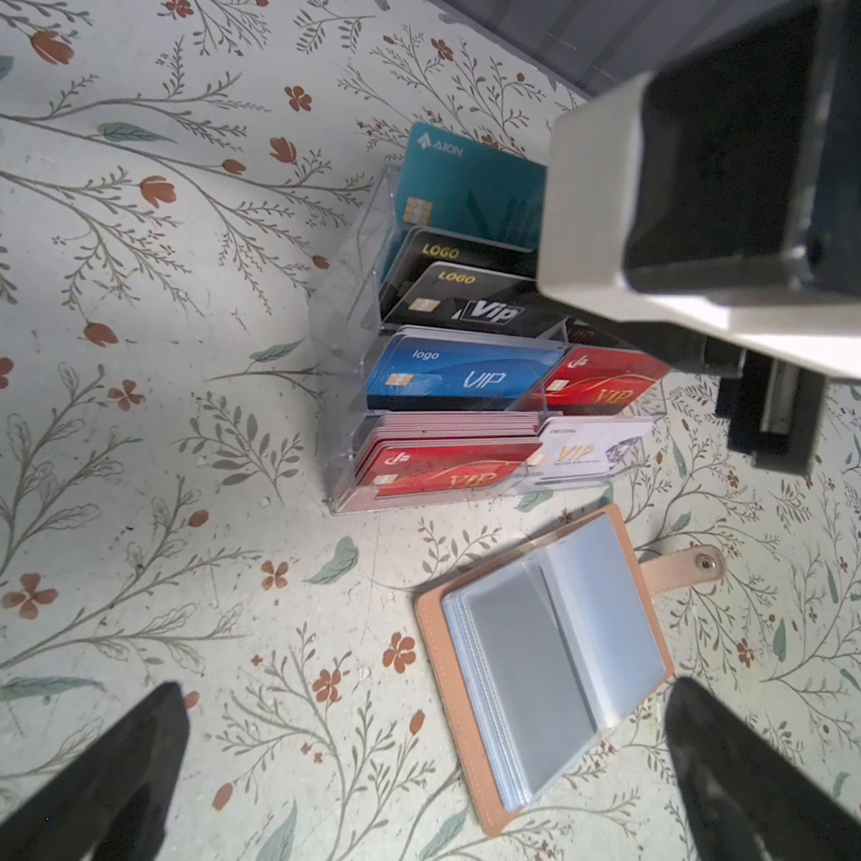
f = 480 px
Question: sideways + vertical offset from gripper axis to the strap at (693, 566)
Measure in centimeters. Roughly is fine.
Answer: It's 18 centimeters right and 12 centimeters down in the gripper's frame.

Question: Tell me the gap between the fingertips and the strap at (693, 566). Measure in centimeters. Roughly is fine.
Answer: 28 centimeters, roughly.

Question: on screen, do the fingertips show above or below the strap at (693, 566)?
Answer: In the photo, the fingertips are below the strap at (693, 566).

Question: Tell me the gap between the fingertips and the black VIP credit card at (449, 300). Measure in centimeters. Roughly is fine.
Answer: 15 centimeters, roughly.

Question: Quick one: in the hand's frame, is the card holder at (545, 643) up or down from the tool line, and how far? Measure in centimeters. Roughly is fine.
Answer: It's 12 centimeters down.

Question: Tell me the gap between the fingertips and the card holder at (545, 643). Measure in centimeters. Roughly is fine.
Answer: 18 centimeters, roughly.

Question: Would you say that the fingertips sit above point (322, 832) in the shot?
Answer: Yes.

